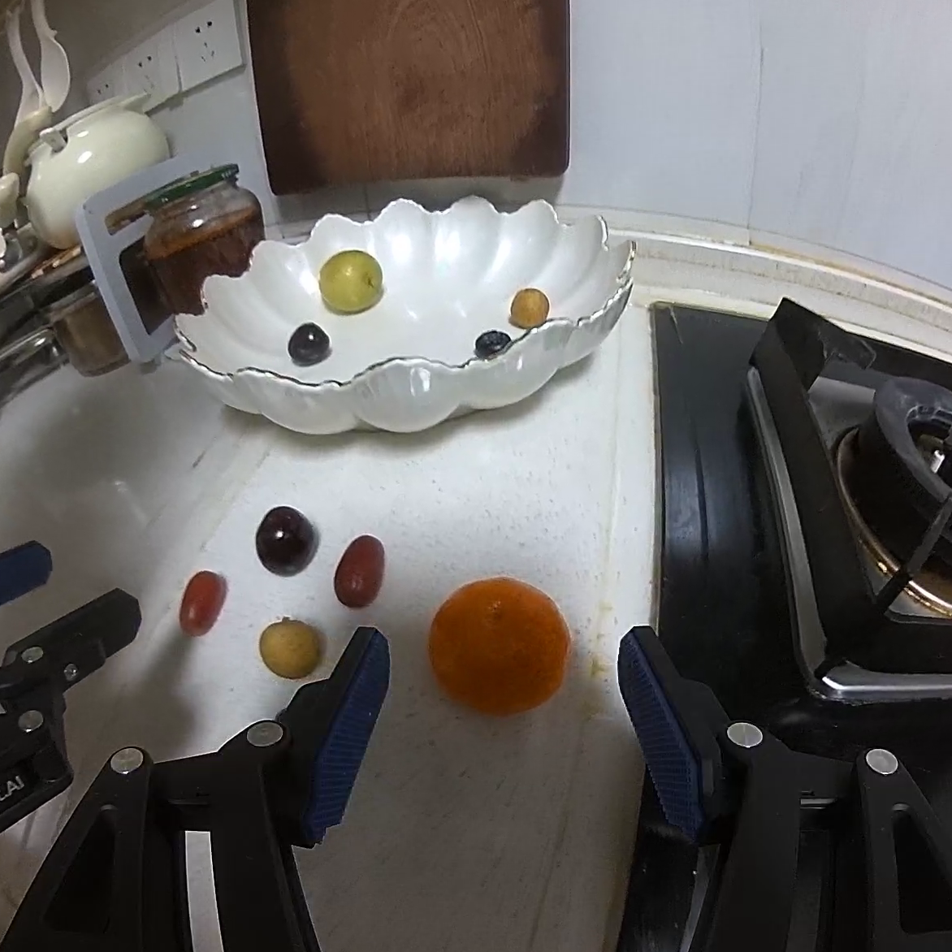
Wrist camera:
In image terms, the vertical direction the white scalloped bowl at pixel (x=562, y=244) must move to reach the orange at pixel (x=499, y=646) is down.
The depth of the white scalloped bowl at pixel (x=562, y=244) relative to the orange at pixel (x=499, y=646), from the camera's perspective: farther.
